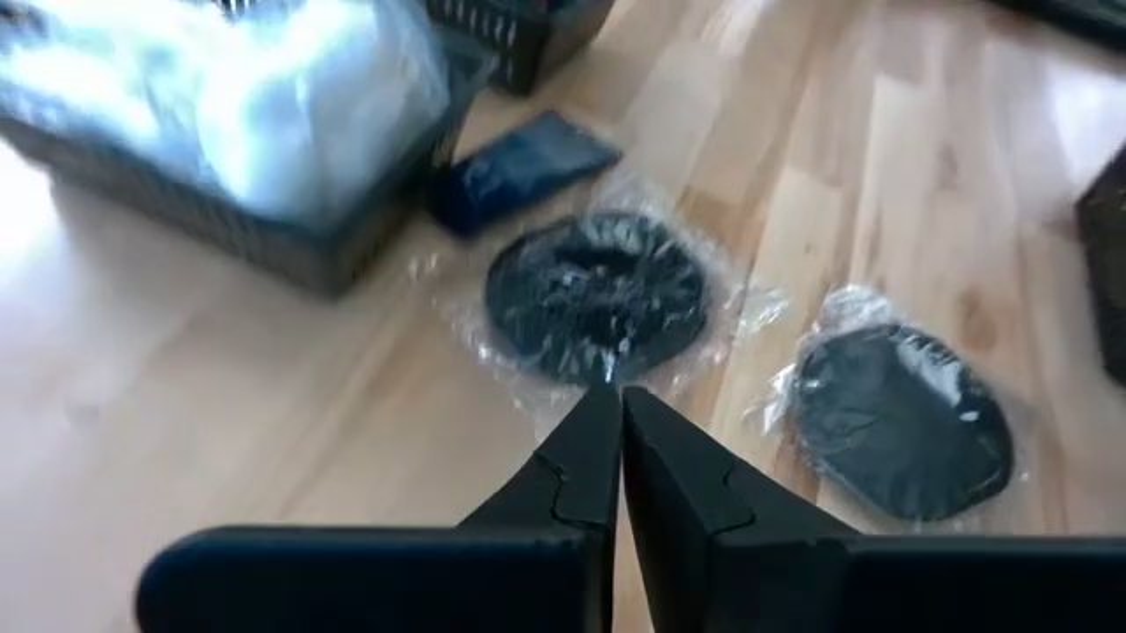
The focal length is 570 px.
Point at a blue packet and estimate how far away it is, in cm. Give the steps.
Pixel: (549, 155)
Edge pixels: (503, 138), (536, 202)
Size in the image = √((536 - 503)² + (202 - 138)²) = 72 px
Actual size ≈ 3.0 cm
Depth = focal length × actual size / size in the image = 570 × 3.0 / 72 = 23.8 cm
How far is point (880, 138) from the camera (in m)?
0.338
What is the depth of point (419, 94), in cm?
18.9
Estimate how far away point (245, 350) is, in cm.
18.7
